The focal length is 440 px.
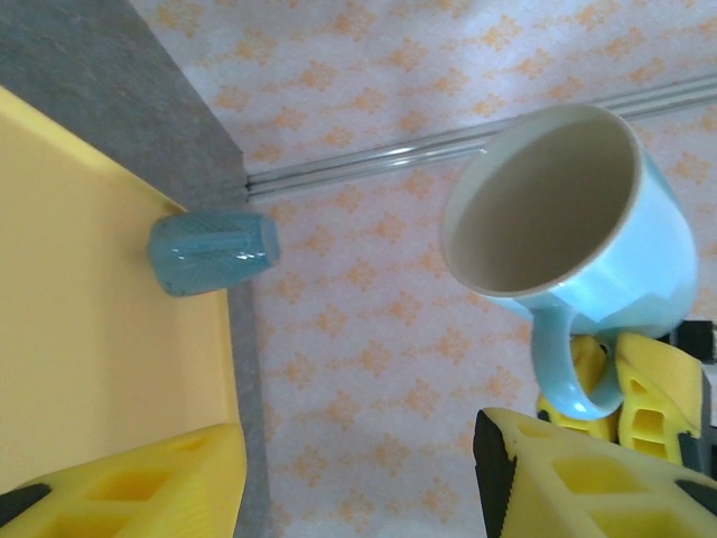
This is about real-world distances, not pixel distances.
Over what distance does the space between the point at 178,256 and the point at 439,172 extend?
1.688 feet

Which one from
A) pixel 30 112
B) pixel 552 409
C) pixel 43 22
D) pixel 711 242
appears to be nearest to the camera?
pixel 552 409

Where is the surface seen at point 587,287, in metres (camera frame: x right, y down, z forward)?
(0.079, 0.006, 0.147)

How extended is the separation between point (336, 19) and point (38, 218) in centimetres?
39.8

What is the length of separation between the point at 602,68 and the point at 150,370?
73.1 centimetres

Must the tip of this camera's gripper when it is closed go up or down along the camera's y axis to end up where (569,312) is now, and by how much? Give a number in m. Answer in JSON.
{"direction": "up", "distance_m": 0.020}

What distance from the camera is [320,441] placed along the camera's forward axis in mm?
671

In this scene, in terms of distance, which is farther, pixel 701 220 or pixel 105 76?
pixel 701 220

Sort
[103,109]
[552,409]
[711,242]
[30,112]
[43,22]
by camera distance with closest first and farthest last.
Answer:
[552,409], [30,112], [43,22], [103,109], [711,242]

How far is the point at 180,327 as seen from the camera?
43.1cm

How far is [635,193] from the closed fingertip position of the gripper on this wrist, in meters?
0.116

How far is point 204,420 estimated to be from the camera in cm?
44.2

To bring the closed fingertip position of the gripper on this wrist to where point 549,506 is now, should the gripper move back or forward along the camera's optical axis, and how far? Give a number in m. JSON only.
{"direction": "back", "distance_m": 0.034}

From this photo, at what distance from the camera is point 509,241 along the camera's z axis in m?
0.217

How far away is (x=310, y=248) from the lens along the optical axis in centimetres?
76.8

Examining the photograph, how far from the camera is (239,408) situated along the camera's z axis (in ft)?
1.751

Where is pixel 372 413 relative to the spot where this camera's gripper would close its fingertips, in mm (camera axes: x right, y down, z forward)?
(28, 183, 577)

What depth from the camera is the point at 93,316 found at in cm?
31.3

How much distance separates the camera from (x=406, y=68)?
0.606 metres

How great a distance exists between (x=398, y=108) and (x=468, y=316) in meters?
0.343

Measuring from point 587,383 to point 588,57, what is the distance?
632 mm

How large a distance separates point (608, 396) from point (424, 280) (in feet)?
1.812

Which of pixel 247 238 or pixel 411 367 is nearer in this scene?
pixel 247 238

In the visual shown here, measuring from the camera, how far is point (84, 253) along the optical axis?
1.035 feet

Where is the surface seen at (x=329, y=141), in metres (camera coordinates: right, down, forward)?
(-0.039, -0.216, 0.740)

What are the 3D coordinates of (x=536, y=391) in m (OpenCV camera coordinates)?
(0.267, 0.178, 0.641)

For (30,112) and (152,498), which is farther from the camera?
(30,112)
